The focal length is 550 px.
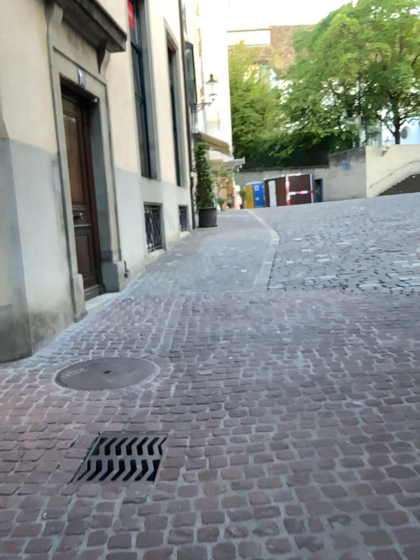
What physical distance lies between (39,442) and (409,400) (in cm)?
198

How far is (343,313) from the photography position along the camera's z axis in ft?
16.0

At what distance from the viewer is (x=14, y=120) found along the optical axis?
4196mm

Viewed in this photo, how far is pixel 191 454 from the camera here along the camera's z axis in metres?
2.66

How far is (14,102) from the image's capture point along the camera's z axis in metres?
4.20

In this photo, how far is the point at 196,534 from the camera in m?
2.01

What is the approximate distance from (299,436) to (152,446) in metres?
0.73

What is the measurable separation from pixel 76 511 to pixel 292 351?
2.19 m

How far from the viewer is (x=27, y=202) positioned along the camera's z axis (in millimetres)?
4468

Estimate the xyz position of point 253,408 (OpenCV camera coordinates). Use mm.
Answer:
(245, 727, 3135)

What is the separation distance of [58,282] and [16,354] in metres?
0.83

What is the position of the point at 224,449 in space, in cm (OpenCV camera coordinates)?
(7, 82, 268)

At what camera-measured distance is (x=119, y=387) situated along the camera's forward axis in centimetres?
361

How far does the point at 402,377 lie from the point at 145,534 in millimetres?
1949

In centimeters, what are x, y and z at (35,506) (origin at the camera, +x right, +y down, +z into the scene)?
(-72, 93, 226)

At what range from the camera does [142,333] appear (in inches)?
188

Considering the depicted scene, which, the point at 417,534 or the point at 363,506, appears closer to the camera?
the point at 417,534

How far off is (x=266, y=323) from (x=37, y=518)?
9.71 ft

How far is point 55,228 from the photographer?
4.90 meters
